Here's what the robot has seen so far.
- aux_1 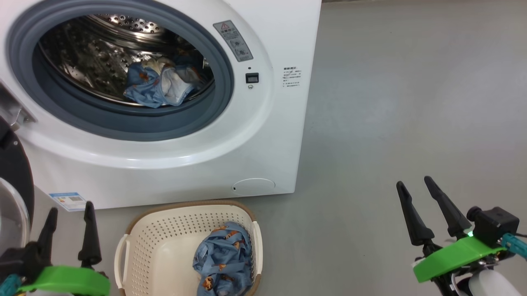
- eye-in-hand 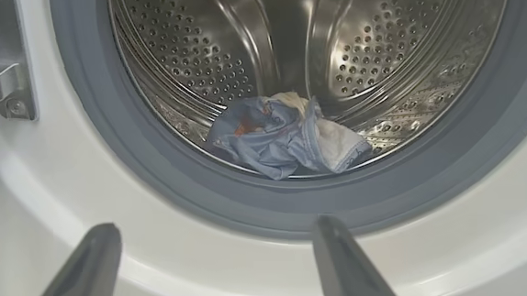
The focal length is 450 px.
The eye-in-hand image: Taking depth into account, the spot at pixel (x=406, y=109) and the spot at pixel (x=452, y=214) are 32.5 cm apart.
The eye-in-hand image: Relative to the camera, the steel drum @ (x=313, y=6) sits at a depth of 64.3 cm.
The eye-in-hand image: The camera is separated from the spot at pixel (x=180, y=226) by 34.0 cm.
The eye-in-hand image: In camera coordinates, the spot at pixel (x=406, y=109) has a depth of 66.0 cm.
